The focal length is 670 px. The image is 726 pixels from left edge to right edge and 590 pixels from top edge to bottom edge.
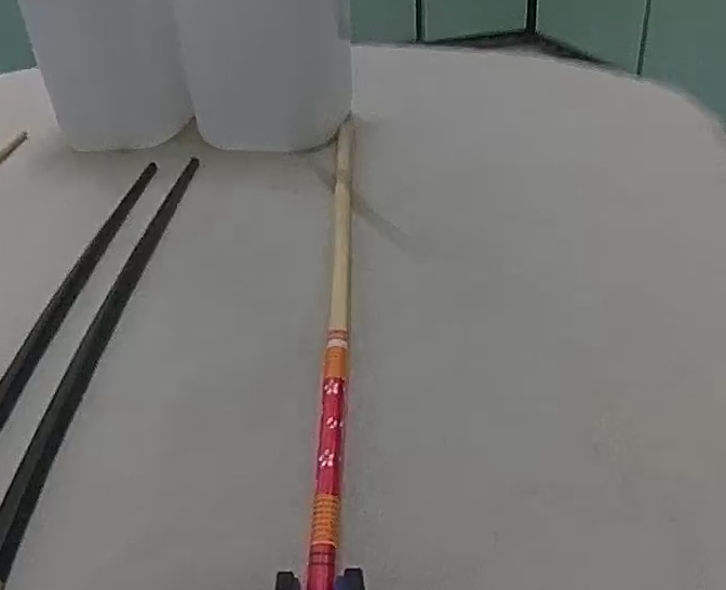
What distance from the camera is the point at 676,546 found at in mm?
132

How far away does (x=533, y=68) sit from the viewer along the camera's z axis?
0.375 metres

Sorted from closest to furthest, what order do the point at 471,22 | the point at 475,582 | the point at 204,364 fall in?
the point at 475,582 < the point at 204,364 < the point at 471,22

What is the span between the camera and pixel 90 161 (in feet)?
0.975

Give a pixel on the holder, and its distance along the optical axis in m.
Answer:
(198, 10), 0.249 m

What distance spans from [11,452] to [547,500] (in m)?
0.140

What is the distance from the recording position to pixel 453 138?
0.293 meters

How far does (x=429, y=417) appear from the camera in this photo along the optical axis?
165mm

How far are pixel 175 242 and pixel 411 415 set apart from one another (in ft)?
0.381

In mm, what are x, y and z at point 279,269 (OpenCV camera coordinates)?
(-27, -9, 217)

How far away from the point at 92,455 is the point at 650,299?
6.82 inches

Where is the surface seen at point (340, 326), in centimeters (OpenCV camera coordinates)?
(-0.6, 0.9, 18.8)

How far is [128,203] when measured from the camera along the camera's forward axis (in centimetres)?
25.6

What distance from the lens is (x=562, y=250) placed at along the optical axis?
22.2cm

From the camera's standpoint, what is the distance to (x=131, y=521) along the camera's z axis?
14.1 centimetres

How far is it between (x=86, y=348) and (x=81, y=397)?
0.75 inches

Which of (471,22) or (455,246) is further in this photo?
(471,22)

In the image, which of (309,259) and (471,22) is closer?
(309,259)
